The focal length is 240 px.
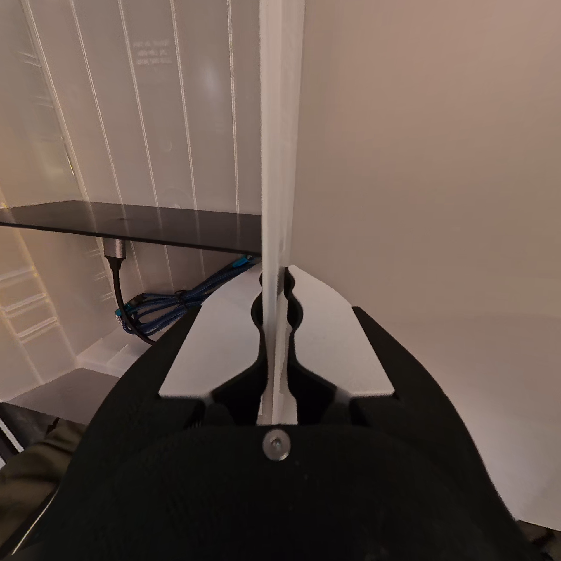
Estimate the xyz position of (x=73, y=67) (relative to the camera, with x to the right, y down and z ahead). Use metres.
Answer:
(-0.141, -0.145, 0.161)

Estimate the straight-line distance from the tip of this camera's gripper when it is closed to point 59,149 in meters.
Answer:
0.194

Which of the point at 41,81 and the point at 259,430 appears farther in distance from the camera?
the point at 41,81

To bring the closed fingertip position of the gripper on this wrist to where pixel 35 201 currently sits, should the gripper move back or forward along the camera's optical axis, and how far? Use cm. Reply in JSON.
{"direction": "forward", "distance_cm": 3.0}

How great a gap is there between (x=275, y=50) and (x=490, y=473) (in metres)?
0.356

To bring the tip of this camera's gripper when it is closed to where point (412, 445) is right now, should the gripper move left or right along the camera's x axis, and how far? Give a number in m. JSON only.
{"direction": "right", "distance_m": 0.031}

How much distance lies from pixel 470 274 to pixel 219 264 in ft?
0.590

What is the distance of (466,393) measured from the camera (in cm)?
19.2

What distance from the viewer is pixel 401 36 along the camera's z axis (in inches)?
4.63

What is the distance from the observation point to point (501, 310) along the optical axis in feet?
0.522

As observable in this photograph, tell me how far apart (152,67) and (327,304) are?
0.184 metres

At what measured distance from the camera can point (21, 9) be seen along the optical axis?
0.502ft

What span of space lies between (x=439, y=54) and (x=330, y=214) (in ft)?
0.301

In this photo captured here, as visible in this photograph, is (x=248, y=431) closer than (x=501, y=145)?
Yes

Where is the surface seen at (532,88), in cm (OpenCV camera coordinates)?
(12.2, -9.3, 11.4)

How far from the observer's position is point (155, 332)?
0.216 m

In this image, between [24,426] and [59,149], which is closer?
[59,149]

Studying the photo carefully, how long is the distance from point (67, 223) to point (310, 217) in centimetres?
14.7

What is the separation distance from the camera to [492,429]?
20.2 centimetres

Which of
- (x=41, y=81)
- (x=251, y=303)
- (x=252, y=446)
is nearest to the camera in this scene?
(x=252, y=446)

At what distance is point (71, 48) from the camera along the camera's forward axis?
0.511 ft

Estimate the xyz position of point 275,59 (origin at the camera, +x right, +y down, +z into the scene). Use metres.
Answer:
(-0.002, -0.063, 0.067)

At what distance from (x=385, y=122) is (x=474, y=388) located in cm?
20.8

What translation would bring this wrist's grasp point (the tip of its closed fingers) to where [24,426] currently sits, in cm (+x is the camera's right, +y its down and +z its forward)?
(-208.4, 119.4, 177.3)

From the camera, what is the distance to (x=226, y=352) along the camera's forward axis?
0.076 m

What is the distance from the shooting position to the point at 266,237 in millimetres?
85

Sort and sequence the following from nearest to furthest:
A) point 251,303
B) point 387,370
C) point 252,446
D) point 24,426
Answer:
point 252,446 → point 387,370 → point 251,303 → point 24,426
